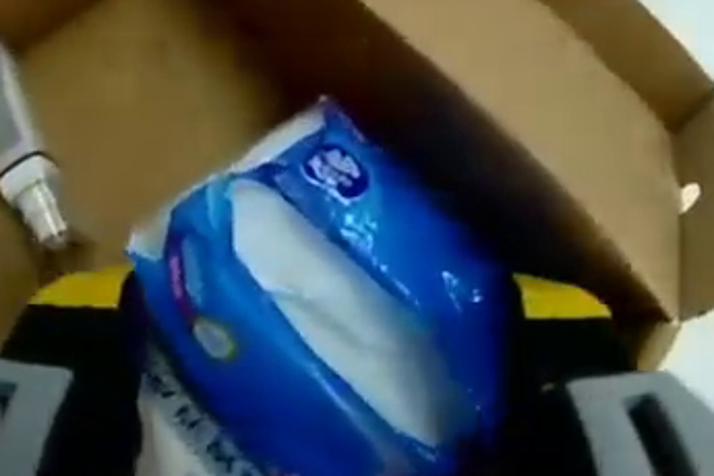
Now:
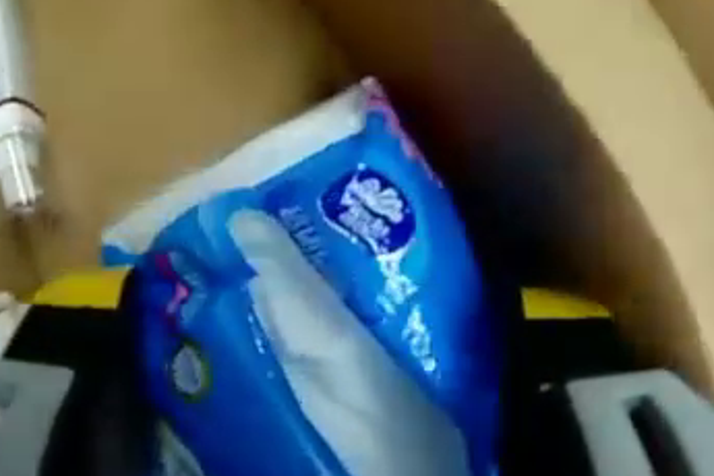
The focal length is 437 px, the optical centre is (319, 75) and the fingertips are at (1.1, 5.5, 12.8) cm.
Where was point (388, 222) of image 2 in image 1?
[350, 177]
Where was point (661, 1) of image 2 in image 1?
[565, 9]
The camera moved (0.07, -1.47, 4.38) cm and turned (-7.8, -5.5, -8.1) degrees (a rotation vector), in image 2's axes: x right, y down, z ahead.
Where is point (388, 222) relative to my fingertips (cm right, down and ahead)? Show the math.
Match in image 1: (350, 177)
Lens distortion: small
With the camera's turn undone = (350, 177) rotated by (7.8, 5.5, 8.1) degrees = (381, 123)
Shift in y = 123 − 222 = -99 px
Pixels from centre = 123 − 75 = 48 px
Depth = (focal length × move down − pixels from centre × move ahead) / shift = (437 × (-1.47) − 48 × 4.38) / (-99) = (-642.39 − 210.24) / (-99) = -852.63 / (-99) = 8.6 cm
Right of the camera = (x − centre x) × depth / focal length = (388 − 319) × 8.6 / 437 = 1.4 cm
Down from the camera = (y − centre y) × depth / focal length = (222 − 75) × 8.6 / 437 = 2.9 cm
From the fingertips = (right, down, depth) − fingertips = (1.4, 2.9, 8.6) − (1.1, 5.5, 12.8) = (0.3, -2.6, -4.2) cm
Between the fingers? no
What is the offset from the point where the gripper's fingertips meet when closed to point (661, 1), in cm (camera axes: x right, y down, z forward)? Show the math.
Match in image 1: (565, 9)
Lens distortion: too large to triangulate
Depth ≈ 15.6 cm
Right of the camera ≈ 15.9 cm
Down from the camera ≈ -3.5 cm
From the fingertips = (right, down, depth) − fingertips = (15.9, -3.5, 15.6) − (1.1, 5.5, 12.8) = (14.8, -9.0, 2.8) cm
Between the fingers? no
